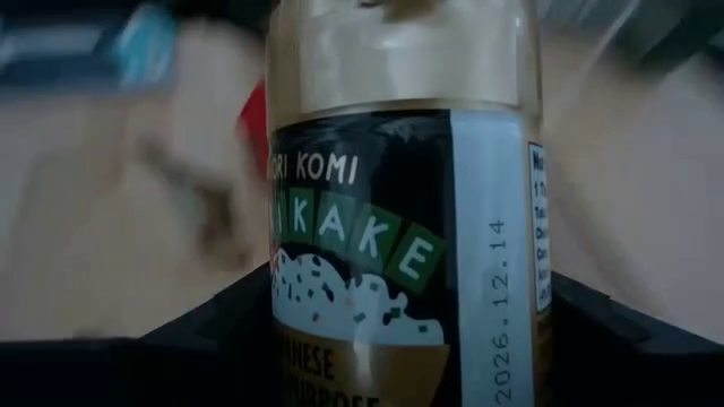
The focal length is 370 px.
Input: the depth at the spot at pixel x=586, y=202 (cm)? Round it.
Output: I'd estimate 42 cm.
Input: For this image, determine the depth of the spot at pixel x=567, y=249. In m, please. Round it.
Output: Estimated at 0.38 m.
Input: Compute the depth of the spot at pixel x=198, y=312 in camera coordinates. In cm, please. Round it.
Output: That's 7 cm.
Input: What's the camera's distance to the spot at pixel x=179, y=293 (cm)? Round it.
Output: It's about 31 cm away.
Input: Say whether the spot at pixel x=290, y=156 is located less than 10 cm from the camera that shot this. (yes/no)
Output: yes
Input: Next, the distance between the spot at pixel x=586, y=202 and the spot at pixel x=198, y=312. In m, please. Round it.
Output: Around 0.45 m.
